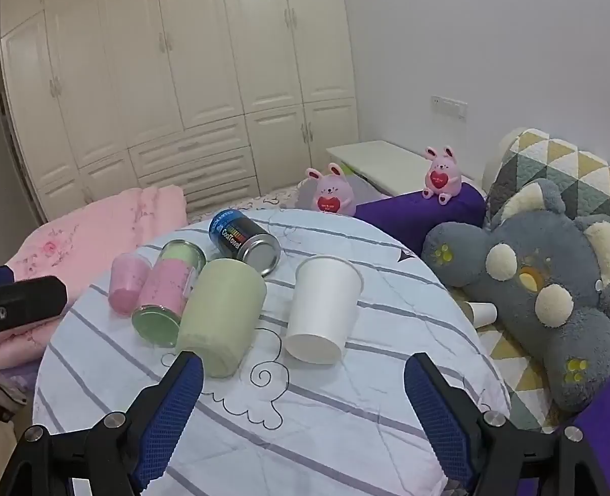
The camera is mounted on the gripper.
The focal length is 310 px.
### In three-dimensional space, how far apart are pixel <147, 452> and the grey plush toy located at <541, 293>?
Approximately 0.73 m.

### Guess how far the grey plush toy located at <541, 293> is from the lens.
Approximately 0.53 m.

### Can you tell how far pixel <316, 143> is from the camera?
Approximately 2.10 m.

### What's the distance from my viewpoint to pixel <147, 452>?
Approximately 0.06 m.

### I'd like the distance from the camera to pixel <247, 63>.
Approximately 1.69 m.

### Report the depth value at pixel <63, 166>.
Approximately 1.59 m.

